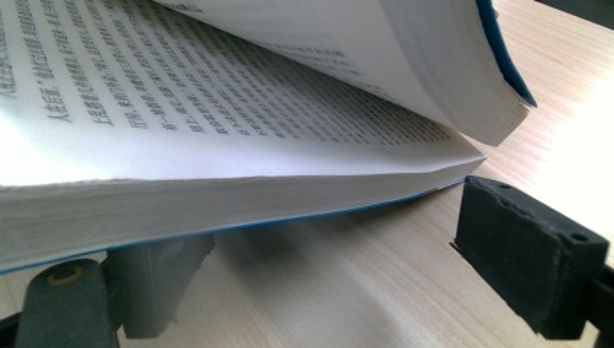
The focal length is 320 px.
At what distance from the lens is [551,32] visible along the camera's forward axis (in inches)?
12.12

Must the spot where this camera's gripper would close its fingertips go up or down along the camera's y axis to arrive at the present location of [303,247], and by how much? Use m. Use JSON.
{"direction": "down", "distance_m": 0.028}

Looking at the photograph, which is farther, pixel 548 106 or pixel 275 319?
pixel 548 106

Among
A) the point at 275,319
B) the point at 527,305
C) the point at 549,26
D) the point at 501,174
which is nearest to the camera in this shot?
the point at 527,305

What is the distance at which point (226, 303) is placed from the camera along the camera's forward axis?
0.140 meters

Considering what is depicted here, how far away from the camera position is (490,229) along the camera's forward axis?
0.073m

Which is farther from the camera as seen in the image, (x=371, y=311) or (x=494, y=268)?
(x=371, y=311)

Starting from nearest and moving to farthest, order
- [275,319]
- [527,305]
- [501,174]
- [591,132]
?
[527,305], [275,319], [501,174], [591,132]

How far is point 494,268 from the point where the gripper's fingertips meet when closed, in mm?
55

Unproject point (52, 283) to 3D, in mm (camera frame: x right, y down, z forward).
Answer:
(-49, 21, 61)

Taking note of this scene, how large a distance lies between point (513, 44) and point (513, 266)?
30.3 cm

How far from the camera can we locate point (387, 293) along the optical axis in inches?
5.79

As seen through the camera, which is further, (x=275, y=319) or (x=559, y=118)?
(x=559, y=118)

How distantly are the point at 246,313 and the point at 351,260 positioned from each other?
5.5cm

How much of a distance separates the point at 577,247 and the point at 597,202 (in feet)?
0.585

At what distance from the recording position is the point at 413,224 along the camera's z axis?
170 mm

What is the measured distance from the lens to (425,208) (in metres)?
0.177

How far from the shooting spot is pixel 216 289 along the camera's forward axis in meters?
0.143

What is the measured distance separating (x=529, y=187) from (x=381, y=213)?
0.096 m

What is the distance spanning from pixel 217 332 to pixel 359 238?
80mm

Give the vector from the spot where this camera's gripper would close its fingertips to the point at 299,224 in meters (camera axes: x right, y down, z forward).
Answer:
(-0.013, 0.018, 0.054)

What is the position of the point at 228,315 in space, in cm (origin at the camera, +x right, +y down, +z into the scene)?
(-3.4, 6.1, 13.7)

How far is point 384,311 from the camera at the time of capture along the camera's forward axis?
142 millimetres

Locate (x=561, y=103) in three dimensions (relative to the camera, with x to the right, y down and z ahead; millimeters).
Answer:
(196, -55, 239)

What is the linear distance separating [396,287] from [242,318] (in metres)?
0.072

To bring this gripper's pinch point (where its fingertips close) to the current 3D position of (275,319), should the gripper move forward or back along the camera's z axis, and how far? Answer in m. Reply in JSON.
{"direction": "forward", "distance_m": 0.025}

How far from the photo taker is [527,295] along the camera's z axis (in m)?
0.063
